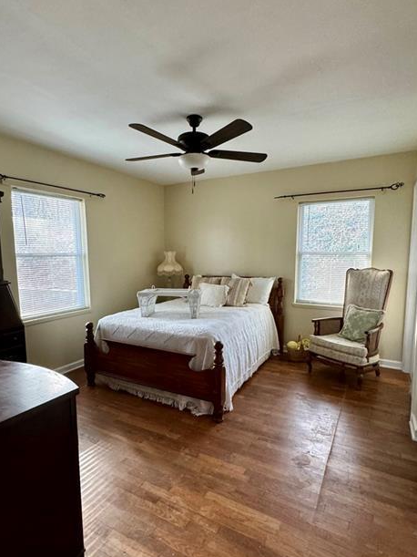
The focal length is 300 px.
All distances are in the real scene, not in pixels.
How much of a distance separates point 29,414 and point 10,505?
317 millimetres

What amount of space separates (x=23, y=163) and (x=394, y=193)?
424 centimetres

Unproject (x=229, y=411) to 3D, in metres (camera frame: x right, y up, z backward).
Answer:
(0.19, -1.23, -2.75)

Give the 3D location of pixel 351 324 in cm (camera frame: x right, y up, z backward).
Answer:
(167, -55, -357)

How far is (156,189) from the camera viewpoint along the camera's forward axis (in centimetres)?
515

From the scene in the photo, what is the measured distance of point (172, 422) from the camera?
256 cm

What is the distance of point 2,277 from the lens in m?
2.86

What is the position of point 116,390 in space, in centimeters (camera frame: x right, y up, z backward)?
(-98, -120, -315)

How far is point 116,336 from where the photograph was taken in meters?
3.08

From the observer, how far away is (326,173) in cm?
411

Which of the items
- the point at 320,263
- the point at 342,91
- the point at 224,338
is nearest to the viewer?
the point at 342,91

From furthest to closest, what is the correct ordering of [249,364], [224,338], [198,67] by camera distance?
[249,364], [224,338], [198,67]

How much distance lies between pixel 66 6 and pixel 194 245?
3721 millimetres

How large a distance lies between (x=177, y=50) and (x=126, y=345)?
2.43m

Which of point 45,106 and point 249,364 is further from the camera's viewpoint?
point 249,364

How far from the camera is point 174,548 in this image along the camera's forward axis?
1444 mm

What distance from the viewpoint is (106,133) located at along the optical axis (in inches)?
118

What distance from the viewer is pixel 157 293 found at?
137 inches

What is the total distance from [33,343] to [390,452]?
351 centimetres

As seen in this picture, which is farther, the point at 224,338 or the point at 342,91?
the point at 224,338

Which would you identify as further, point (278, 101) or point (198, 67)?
point (278, 101)

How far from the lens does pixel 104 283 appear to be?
4.22 metres

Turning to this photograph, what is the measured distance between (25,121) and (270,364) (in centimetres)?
376
